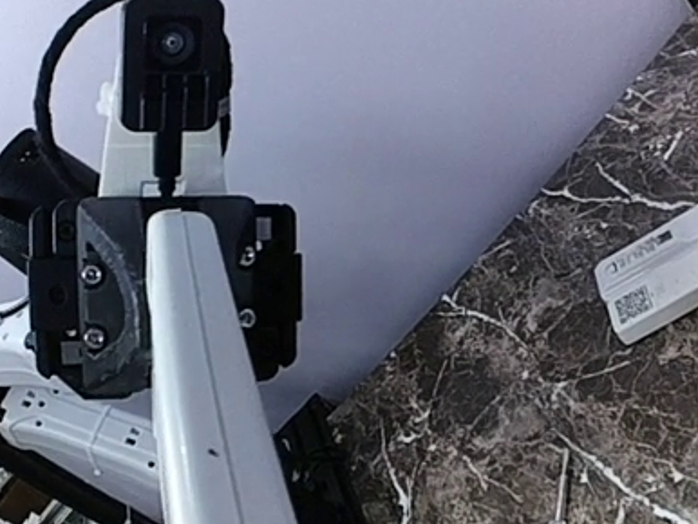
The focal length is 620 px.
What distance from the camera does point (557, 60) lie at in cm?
67.0

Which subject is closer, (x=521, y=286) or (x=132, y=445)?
(x=132, y=445)

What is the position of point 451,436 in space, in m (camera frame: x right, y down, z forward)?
(0.090, 0.151, 0.519)

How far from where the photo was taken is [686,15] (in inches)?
27.42

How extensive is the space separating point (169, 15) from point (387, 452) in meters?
0.470

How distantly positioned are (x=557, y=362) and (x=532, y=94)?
0.336m

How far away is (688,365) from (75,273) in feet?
1.259

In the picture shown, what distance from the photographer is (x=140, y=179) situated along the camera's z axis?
0.223 meters

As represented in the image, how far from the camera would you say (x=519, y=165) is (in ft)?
2.289

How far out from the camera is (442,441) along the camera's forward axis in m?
0.524

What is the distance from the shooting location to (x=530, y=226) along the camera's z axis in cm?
63.3

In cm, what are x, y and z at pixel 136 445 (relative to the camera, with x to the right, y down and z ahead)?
(-16.7, 14.3, 45.2)

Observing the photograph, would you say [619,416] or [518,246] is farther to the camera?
[518,246]

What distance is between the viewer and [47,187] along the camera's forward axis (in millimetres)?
267

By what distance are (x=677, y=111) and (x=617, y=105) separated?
93 millimetres

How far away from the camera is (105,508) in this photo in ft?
2.279

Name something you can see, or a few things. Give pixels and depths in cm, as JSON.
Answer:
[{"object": "remote control", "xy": [695, 270], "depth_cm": 40.4}]

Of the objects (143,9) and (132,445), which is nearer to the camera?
(143,9)
